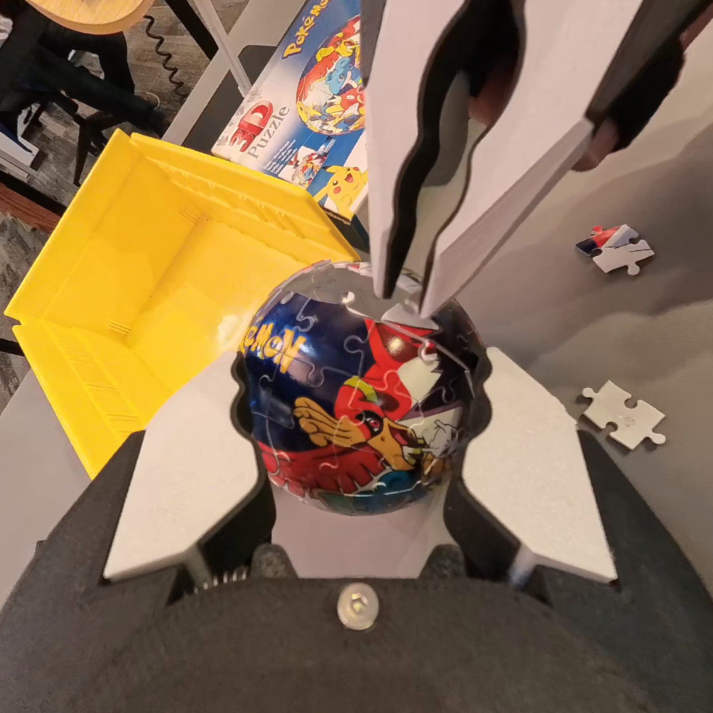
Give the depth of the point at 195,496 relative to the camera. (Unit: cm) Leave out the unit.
6.8
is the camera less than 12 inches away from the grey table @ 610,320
yes
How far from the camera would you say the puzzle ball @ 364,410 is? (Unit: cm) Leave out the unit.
11.8
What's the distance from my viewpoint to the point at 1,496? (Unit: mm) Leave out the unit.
457
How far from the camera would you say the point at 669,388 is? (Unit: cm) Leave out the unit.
17.7
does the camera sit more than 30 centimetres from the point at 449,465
no
